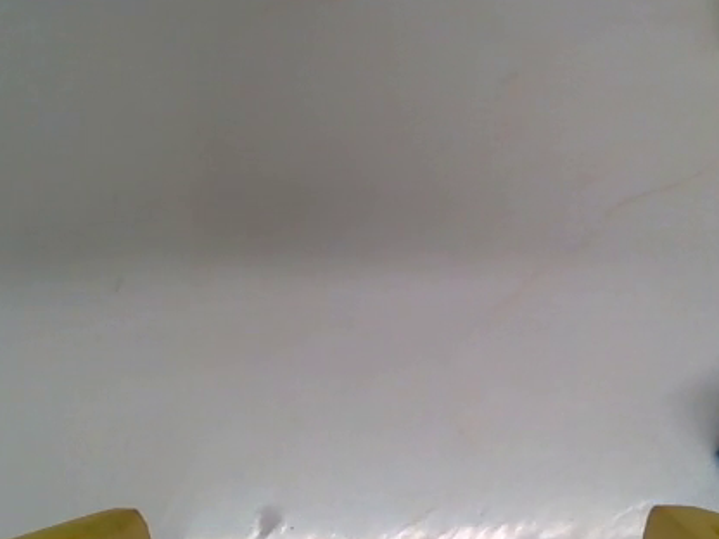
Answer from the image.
The depth of pixel (427,242) is 17.5cm.
Pixel (154,374) lies at roughly 16.9cm from the camera.
The range from the camera to pixel (426,519) is 18.1cm.
